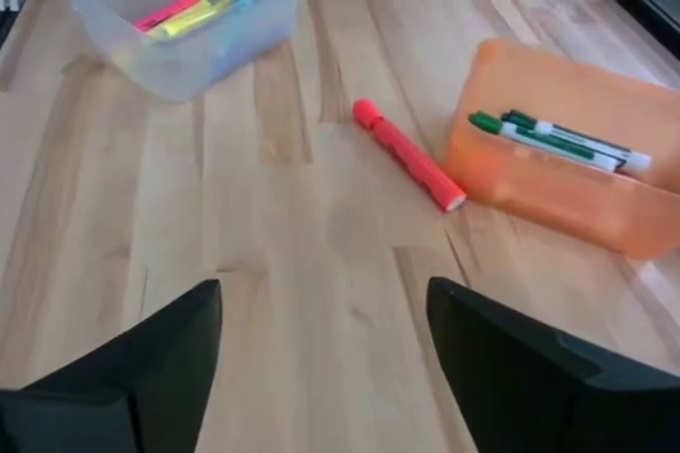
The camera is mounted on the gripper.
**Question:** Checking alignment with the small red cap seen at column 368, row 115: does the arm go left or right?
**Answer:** right

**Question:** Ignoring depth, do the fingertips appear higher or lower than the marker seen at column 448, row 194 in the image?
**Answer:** lower

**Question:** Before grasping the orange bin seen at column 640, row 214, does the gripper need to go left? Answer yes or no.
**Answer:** no

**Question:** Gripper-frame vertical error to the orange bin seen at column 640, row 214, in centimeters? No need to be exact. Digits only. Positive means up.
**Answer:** -3

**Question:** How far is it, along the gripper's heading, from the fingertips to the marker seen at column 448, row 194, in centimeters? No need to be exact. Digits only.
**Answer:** 20

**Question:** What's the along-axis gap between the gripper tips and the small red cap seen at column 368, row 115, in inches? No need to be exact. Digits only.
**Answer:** 11

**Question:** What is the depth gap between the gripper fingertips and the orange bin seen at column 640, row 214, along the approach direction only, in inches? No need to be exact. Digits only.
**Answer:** 7

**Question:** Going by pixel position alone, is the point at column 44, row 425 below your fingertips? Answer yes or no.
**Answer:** yes

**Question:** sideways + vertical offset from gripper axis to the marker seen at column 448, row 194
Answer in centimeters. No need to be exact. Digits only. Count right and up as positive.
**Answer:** [10, -3]

